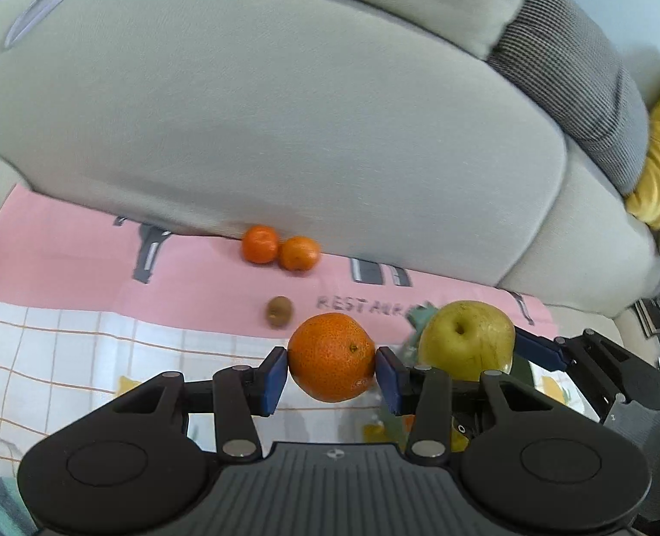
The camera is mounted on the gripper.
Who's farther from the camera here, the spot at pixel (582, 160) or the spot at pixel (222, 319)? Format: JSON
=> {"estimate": "spot at pixel (582, 160)"}
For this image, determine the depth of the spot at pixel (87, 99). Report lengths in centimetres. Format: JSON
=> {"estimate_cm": 22.1}
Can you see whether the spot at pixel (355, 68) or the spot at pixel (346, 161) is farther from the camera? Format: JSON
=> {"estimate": "spot at pixel (346, 161)"}
